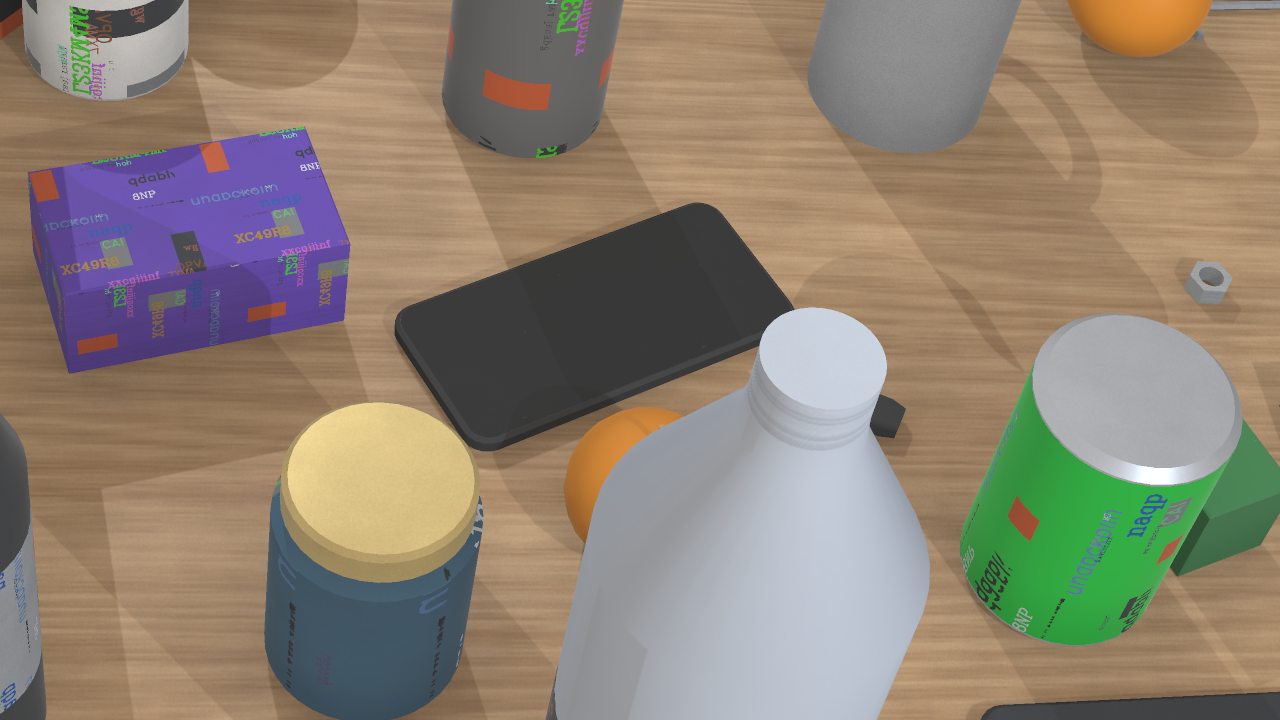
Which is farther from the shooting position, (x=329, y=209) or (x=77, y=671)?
(x=329, y=209)

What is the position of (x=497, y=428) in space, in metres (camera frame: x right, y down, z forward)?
(-0.053, 0.026, 0.924)

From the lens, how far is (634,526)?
611 mm

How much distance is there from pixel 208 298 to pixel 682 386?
0.606 feet

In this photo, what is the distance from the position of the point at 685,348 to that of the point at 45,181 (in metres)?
0.250

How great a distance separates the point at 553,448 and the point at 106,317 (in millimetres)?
172

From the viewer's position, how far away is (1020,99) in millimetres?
1088

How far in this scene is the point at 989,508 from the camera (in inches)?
35.04

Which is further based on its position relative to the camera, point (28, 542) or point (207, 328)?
point (207, 328)

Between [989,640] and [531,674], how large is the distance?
0.559 ft

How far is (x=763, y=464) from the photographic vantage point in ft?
1.910

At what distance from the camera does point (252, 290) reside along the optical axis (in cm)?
92.1

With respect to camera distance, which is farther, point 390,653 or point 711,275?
point 711,275

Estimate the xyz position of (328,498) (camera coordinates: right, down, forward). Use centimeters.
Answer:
(-9.8, 4.4, 78.1)

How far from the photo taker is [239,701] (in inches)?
33.32

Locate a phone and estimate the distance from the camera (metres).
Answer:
[589, 325], 0.962 metres

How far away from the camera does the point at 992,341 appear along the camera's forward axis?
998mm

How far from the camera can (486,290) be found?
96.5 centimetres

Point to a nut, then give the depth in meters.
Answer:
[1212, 276], 1.033 meters
